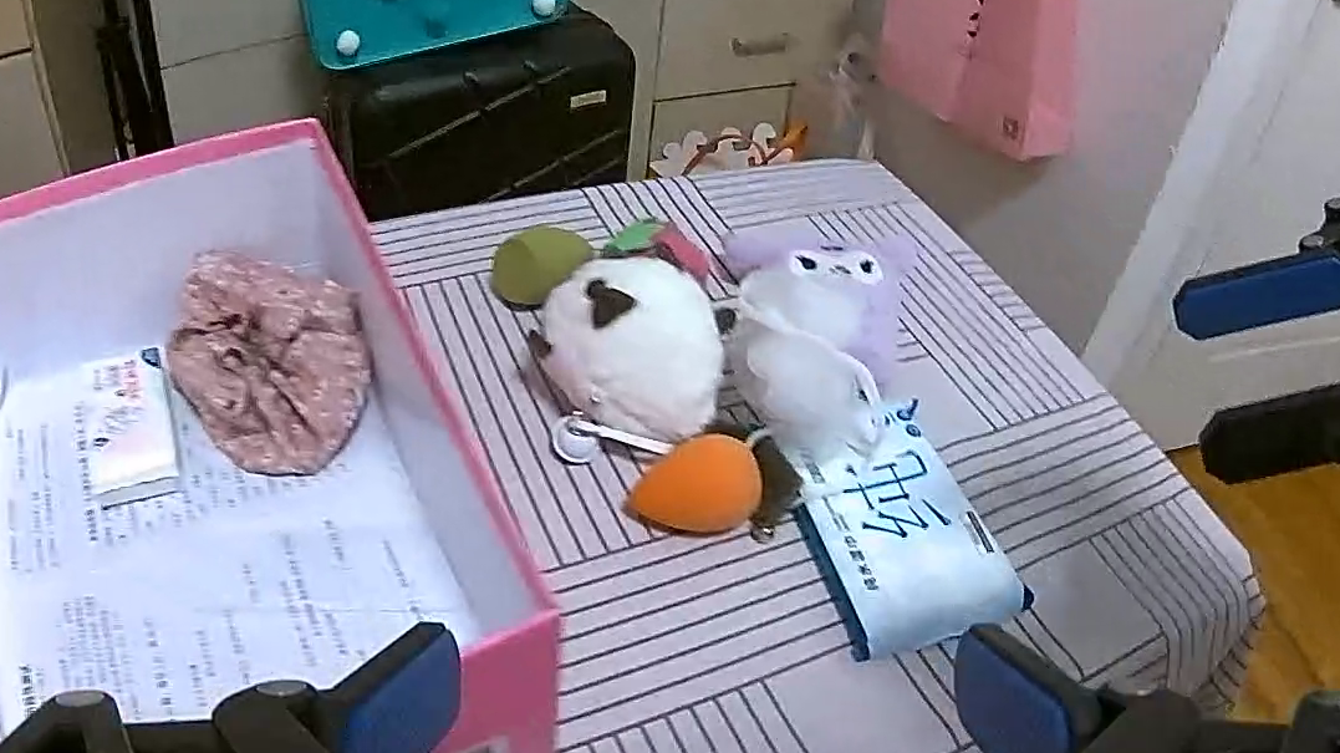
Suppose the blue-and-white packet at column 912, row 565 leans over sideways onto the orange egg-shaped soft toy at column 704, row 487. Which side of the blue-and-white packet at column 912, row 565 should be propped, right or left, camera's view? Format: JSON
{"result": "left"}
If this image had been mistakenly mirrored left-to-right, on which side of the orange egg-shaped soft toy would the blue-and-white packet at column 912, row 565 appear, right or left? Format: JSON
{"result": "left"}
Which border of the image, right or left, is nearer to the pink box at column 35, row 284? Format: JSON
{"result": "left"}
